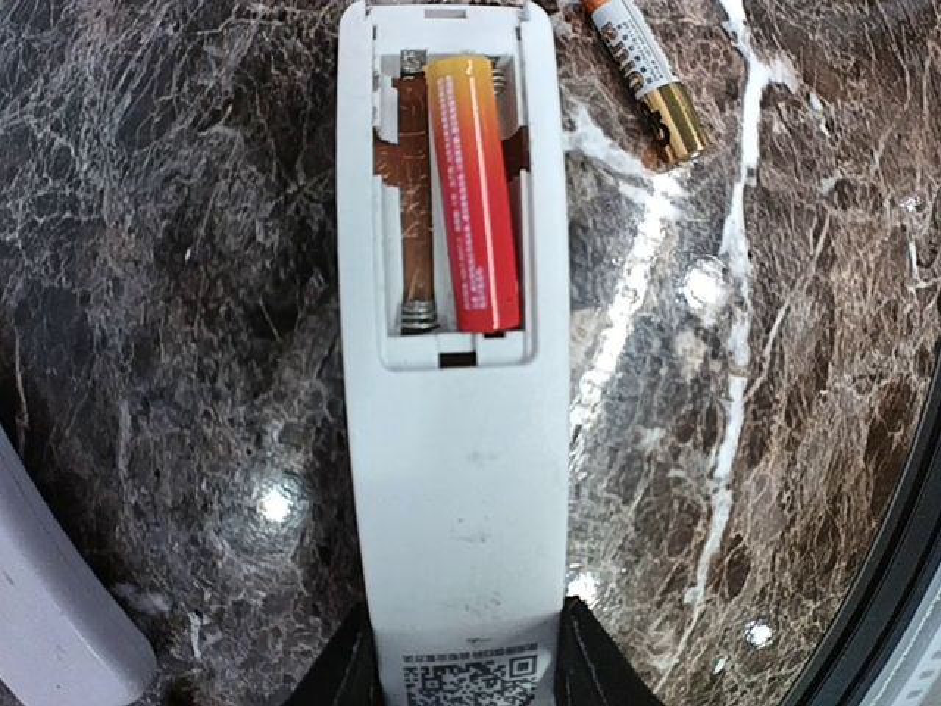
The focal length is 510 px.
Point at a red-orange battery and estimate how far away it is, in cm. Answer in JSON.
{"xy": [462, 96], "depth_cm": 7.1}
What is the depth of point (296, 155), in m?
0.090
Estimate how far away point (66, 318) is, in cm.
8.8
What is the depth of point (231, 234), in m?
0.090
